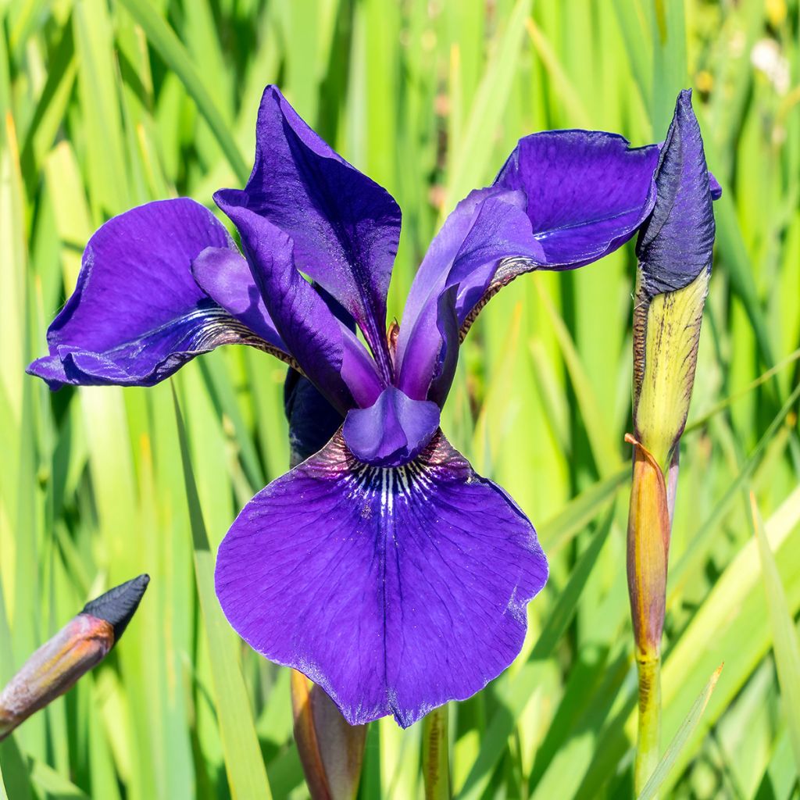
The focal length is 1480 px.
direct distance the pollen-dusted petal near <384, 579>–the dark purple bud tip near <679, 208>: 0.061 metres
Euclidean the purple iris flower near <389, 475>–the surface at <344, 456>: 0.006 metres
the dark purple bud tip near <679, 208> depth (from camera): 0.190 metres
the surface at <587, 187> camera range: 0.207 metres
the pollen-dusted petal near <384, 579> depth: 0.178 metres
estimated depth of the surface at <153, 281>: 0.203 metres
